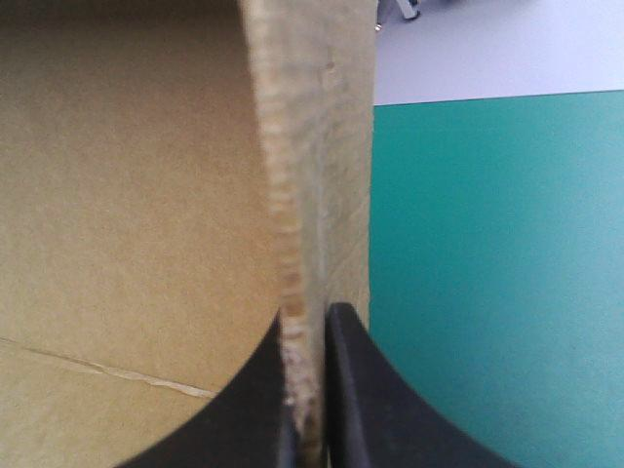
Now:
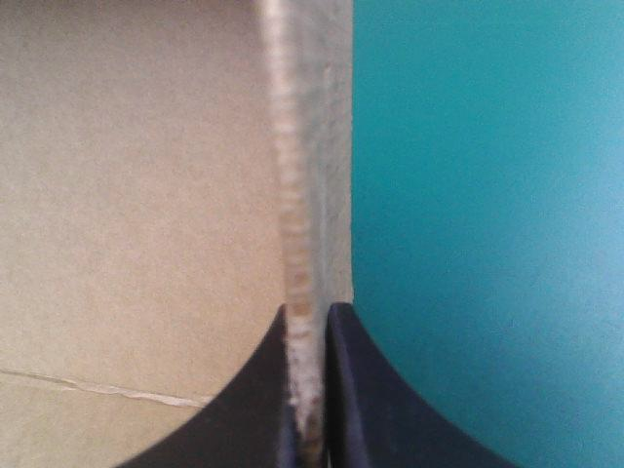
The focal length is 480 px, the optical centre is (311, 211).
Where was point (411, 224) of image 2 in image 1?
[386, 285]
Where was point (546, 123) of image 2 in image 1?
[482, 202]
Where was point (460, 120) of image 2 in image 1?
[418, 202]
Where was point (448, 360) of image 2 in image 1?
[423, 392]
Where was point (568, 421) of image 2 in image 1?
[520, 429]
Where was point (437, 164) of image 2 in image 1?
[402, 236]
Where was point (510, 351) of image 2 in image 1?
[471, 379]
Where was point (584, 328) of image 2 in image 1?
[524, 354]
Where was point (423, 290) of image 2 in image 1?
[399, 337]
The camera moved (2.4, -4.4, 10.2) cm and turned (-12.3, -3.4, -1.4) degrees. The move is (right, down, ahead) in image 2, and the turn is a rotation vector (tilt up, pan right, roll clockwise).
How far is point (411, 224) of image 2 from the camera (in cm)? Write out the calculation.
In image 1: (386, 285)
Lens distortion: small
Without the rotation = (386, 285) rotated by (12.3, 3.4, 1.4) degrees = (414, 184)
Parallax in y = 184 − 224 = -40 px
Pixels from centre = 184 − 211 = -27 px
Depth = (focal length × move down − pixels from centre × move ahead) ÷ parallax = (480 × (-4.4) − (-27) × 10.2) ÷ (-40) = (-2112 − (-275.4)) ÷ (-40) = -1836.6 ÷ (-40) = 45.9 cm
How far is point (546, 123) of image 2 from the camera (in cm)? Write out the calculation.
In image 1: (482, 202)
Lens distortion: small
Without the rotation = (482, 202) rotated by (12.3, 3.4, 1.4) degrees = (522, 100)
Parallax in x = 522 − 546 = -24 px
Pixels from centre = 522 − 311 = 211 px
Depth = (focal length × move right − pixels from centre × move ahead) ÷ parallax = (480 × 2.4 − 211 × 10.2) ÷ (-24) = (1152 − 2152.2) ÷ (-24) = -1000.2 ÷ (-24) = 41.7 cm
